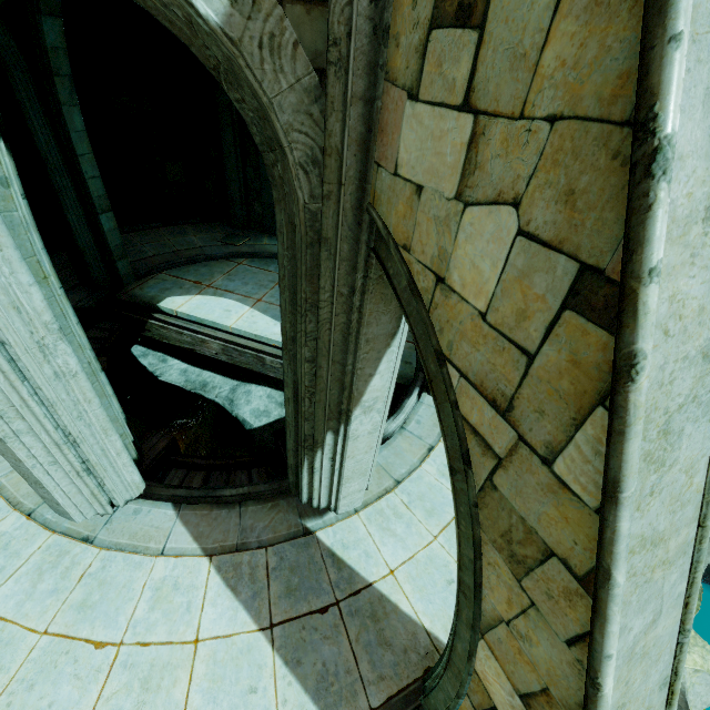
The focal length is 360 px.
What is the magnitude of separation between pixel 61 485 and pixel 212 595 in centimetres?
234

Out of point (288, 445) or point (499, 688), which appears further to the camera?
point (288, 445)

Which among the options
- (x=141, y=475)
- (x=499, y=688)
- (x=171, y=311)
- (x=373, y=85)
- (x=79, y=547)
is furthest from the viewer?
(x=171, y=311)

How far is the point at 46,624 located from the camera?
4.11 meters

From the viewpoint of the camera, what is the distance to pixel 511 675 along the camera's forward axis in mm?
2227

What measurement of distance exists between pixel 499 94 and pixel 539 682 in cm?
299

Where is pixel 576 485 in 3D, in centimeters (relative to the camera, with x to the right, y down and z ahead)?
(94, 56, 151)

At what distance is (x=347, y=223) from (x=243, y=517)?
4.55 meters

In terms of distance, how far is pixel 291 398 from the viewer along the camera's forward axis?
415 centimetres

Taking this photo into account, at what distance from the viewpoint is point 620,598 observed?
1.42 m

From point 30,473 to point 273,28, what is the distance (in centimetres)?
512

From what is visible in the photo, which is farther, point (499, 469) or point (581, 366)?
point (499, 469)

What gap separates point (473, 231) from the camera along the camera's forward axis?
5.61 feet

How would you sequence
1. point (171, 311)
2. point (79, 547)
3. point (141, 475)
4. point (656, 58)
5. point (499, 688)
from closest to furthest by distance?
1. point (656, 58)
2. point (499, 688)
3. point (79, 547)
4. point (141, 475)
5. point (171, 311)

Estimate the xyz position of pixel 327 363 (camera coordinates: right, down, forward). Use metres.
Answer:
(-0.27, 0.08, 3.53)

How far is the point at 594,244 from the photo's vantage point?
1.24 meters

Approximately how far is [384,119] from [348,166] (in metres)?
0.37

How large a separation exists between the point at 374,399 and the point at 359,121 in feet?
8.46

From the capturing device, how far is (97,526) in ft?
16.3

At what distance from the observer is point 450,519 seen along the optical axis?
552 centimetres

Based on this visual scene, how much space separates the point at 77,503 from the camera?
474cm

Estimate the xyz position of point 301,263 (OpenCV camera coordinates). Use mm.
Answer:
(-439, -747, 2896)

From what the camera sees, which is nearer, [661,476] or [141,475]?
[661,476]
